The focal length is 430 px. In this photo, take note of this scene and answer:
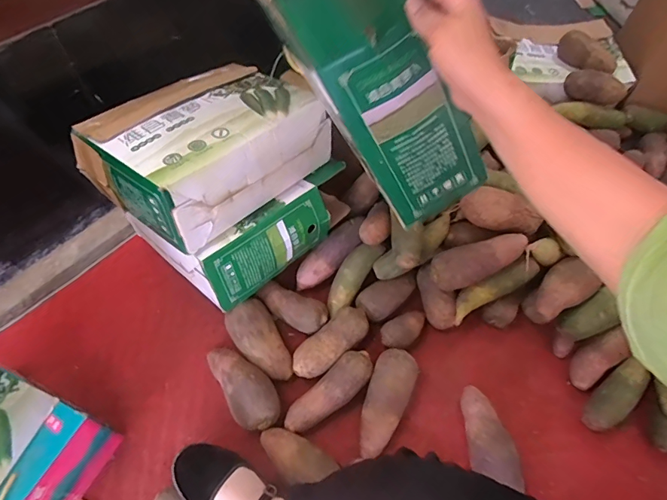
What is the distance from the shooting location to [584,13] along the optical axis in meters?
1.57

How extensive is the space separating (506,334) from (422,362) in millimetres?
173

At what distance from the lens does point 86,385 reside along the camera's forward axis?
0.77 metres

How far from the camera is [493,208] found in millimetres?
782

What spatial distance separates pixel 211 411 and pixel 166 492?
17.1 cm

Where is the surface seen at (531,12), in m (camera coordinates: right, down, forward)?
(0.708, -0.851, 1.523)

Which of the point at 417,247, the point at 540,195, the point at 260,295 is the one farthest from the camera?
the point at 260,295

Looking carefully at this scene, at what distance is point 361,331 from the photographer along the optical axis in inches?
31.18

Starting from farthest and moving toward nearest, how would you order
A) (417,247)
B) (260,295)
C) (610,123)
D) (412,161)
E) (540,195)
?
(610,123) → (260,295) → (417,247) → (412,161) → (540,195)

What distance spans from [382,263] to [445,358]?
0.22m

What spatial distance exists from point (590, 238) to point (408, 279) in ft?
1.69

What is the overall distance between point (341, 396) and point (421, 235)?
321 mm

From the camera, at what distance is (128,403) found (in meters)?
0.76

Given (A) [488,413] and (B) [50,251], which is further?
(B) [50,251]

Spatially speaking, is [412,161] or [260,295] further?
[260,295]

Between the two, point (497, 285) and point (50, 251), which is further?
point (50, 251)

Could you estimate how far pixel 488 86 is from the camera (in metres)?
0.36

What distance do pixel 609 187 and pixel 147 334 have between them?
801 millimetres

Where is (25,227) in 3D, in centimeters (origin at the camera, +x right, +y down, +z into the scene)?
(-61.3, -4.4, 84.5)

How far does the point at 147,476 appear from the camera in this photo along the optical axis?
0.70m

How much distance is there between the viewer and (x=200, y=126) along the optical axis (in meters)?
0.70

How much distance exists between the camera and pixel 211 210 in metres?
0.67

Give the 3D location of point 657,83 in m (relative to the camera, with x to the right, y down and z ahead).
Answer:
(0.962, -0.493, 1.262)
